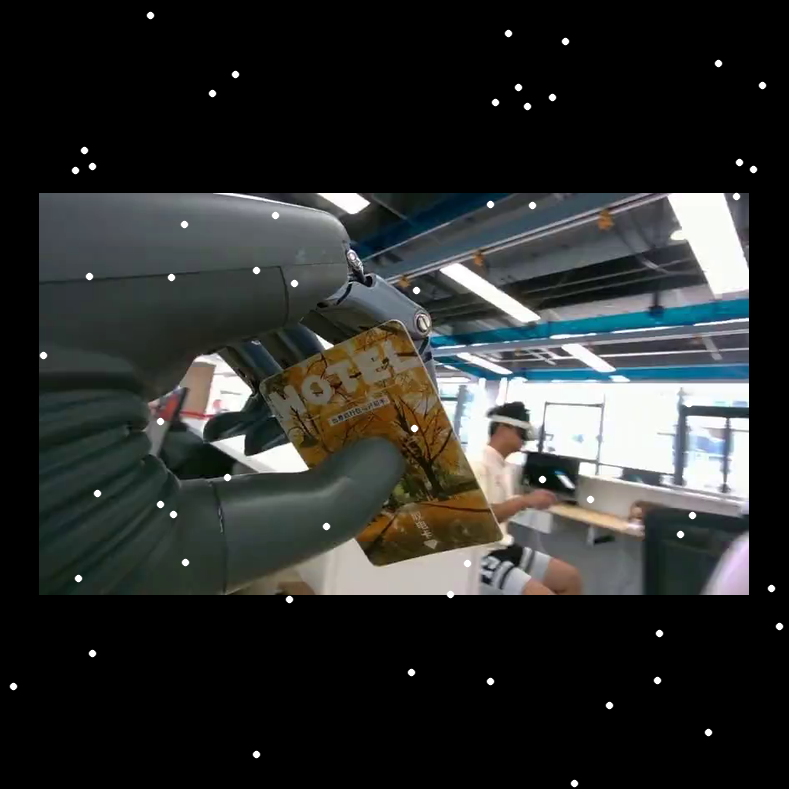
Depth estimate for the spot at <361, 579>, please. 33 centimetres
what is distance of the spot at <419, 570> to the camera 37 centimetres
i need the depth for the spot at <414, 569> 37 centimetres
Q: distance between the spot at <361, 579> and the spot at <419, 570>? 7 centimetres
